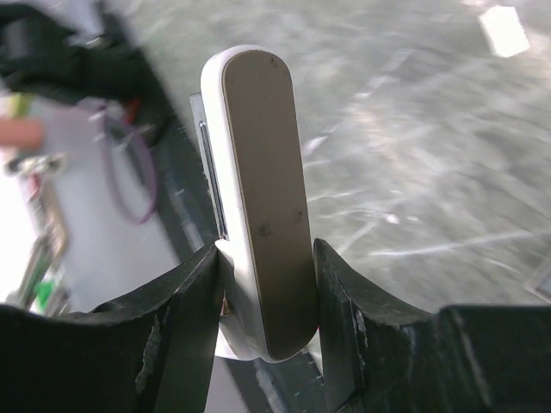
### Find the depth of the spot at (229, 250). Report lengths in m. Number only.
0.116

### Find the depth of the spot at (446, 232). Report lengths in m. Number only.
0.220

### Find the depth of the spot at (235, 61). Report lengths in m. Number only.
0.093

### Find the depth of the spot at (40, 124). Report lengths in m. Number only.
0.690

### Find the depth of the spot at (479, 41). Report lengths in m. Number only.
0.199

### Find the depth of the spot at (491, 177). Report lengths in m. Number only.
0.201

